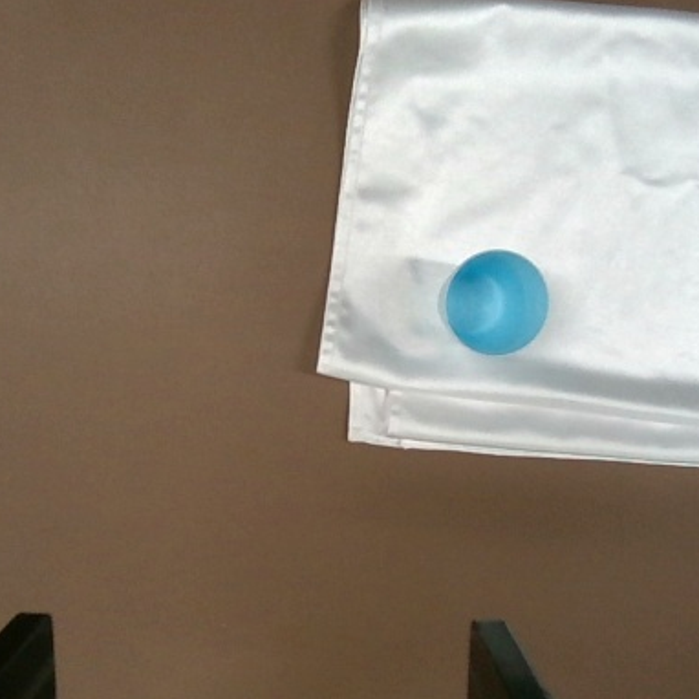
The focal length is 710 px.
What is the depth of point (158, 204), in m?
0.582
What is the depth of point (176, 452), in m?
0.605
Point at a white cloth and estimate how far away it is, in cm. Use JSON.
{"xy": [632, 215], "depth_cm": 57.6}
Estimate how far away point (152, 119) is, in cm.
57.5
